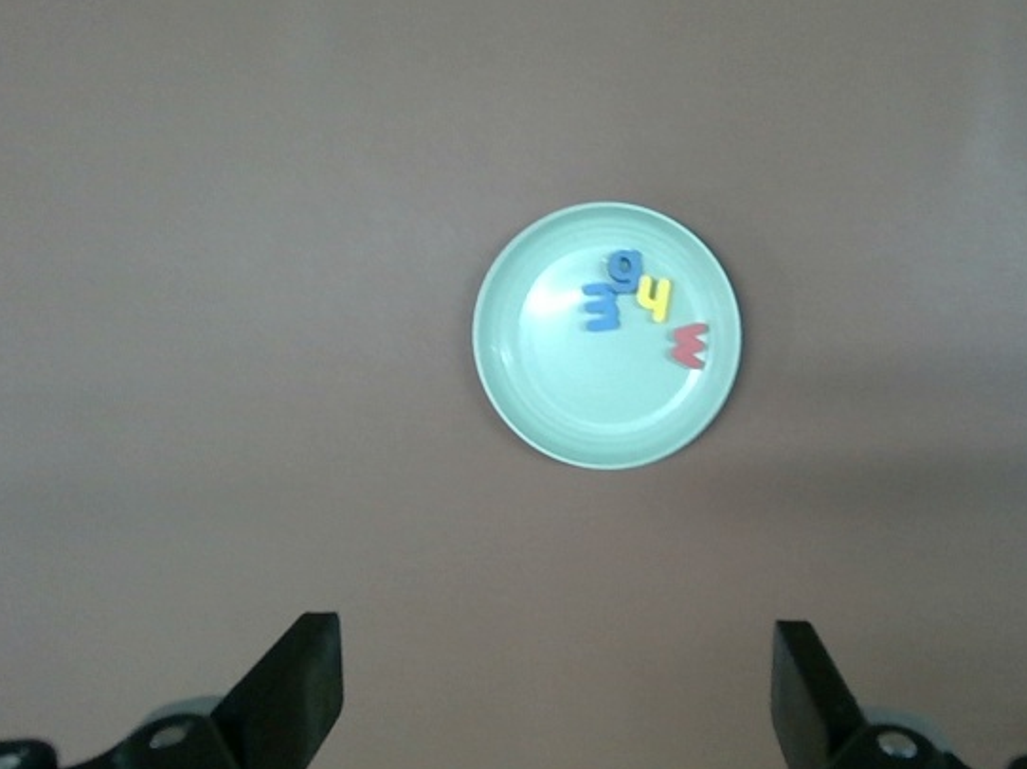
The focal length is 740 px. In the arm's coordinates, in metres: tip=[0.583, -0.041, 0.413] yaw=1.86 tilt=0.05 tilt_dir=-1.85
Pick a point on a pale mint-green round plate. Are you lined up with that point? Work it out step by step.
Pale mint-green round plate: pixel (612, 398)
Where the gripper would land: (616, 428)
Gap right in the picture ~ -0.002 m
Gap up in the picture ~ 0.022 m
Picture right, in the arm's axes = (cos(yaw), sin(yaw)) = (cos(1.86), sin(1.86)) = (-0.285, 0.958)
Picture up, in the arm's axes = (-sin(yaw), cos(yaw)) = (-0.958, -0.285)
Move = gap right * picture right + gap up * picture up = -0.002 * (-0.285, 0.958) + 0.022 * (-0.958, -0.285) = (-0.021, -0.008) m
Target = tip + move = (0.583, -0.041) + (-0.021, -0.008) = (0.562, -0.049) m
Length of the move = sqrt((-0.021)**2 + (-0.008)**2) = 0.022 m
Lined up (within 0.02 m)? 0.022 >= 0.02, so no
